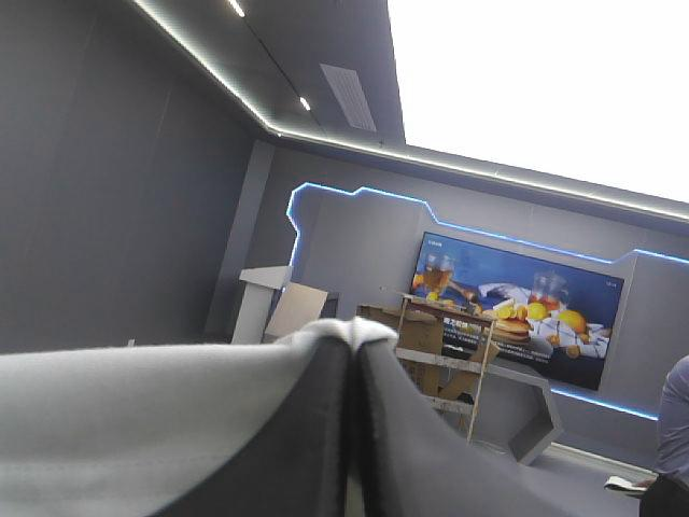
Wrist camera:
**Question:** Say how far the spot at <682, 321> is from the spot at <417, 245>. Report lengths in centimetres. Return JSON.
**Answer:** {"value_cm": 241}

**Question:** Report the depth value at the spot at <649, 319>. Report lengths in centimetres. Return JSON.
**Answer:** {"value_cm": 476}

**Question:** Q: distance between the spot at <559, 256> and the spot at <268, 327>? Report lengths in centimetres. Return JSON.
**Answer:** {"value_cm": 285}

